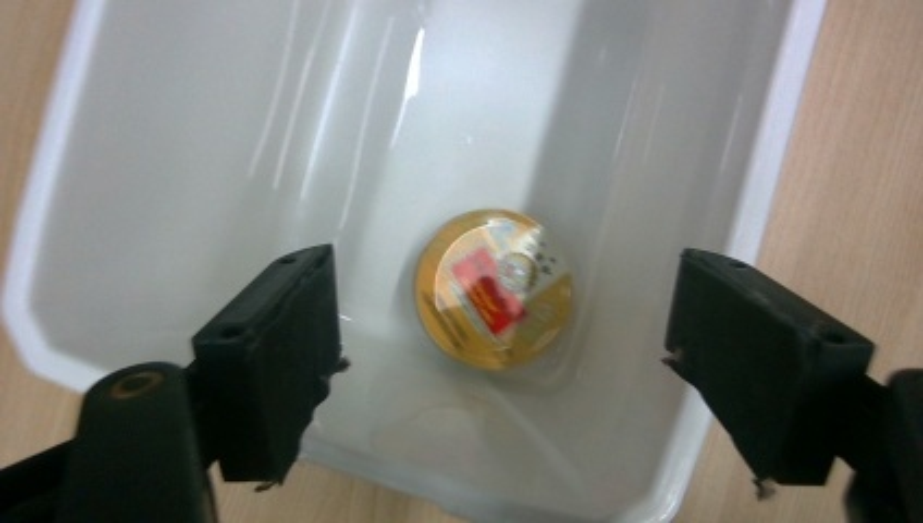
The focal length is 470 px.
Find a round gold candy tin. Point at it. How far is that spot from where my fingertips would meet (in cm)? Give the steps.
Where the fingertips would meet: at (501, 293), depth ≈ 11.4 cm
Round gold candy tin: at (495, 284), depth ≈ 23.2 cm
Ahead = object depth - fingertip depth = 23.2 - 11.4 = 11.8 cm
Right of the fingertips ≈ 0.7 cm
Down from the fingertips ≈ 0.3 cm
Total distance = √(ahead² + right² + down²) = √(11.8² + 0.7² + 0.3²) = 11.8 cm
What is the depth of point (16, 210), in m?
0.263
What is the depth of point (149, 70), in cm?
14.9
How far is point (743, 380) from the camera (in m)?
0.080
